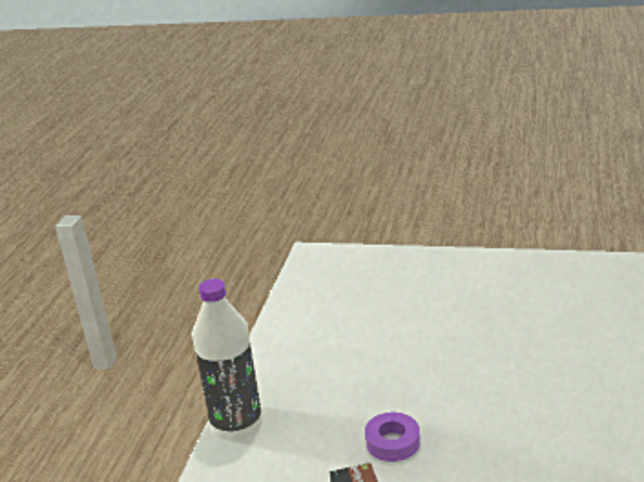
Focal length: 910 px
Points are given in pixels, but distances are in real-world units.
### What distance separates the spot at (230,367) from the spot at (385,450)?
20.3cm

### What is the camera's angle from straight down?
61 degrees

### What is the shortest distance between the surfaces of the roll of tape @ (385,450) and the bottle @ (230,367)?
13.5cm

